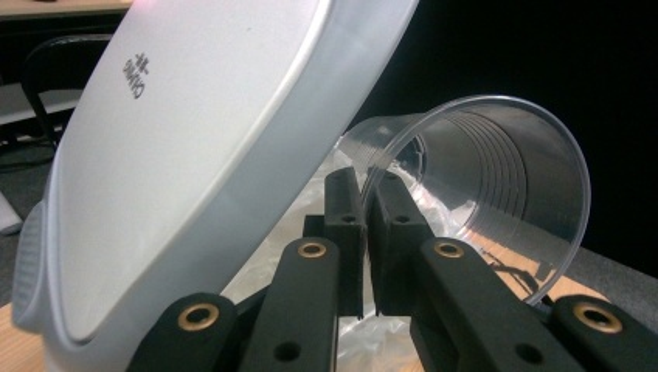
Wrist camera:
Taking 6.5 centimeters as the threshold, is the point at (x=202, y=34) beyond it from the camera? Yes or no?
yes
Of the point at (x=114, y=316) and the point at (x=632, y=292), which is a longer way from the camera?
the point at (x=632, y=292)
Judging by depth only, is the lid at (x=193, y=155) nearer to the viewer than the point at (x=48, y=335)? Yes or no?
yes
How far away does the point at (x=275, y=144) sit from the point where this was shot? A rough figure will do.
approx. 7 centimeters
Which of the two, the point at (x=315, y=268) or the point at (x=126, y=107), is further from the camera?
the point at (x=126, y=107)
